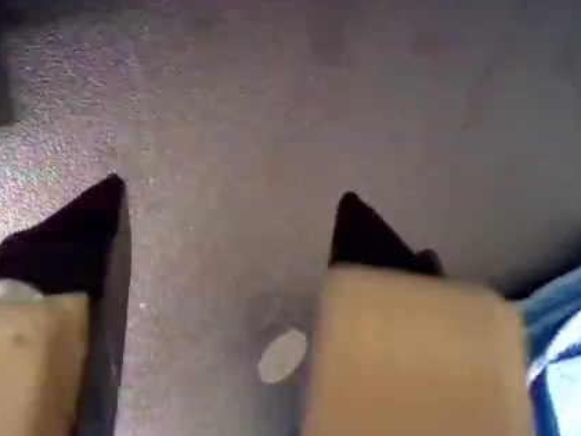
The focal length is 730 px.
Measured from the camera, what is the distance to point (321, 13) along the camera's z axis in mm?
204

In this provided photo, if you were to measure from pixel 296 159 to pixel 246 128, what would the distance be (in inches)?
0.87

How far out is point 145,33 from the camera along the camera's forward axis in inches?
7.05

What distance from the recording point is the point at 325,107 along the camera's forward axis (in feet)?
0.718

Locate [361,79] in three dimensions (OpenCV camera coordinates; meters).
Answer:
(0.021, -0.041, 0.221)

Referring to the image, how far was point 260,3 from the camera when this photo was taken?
192 mm

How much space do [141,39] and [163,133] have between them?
2.6 centimetres

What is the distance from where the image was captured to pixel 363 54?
0.713ft

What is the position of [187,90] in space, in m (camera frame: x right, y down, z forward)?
(-0.027, -0.033, 0.192)

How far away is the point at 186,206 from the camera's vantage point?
0.672 ft

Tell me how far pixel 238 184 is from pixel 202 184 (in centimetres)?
1.2

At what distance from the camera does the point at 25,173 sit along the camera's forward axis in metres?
0.178

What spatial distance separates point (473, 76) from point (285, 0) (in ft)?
0.261

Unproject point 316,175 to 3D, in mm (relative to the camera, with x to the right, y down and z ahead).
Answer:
(8, -13, 229)

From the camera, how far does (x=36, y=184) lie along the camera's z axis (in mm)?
180

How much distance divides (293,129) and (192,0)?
0.051 meters

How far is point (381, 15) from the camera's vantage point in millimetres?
215
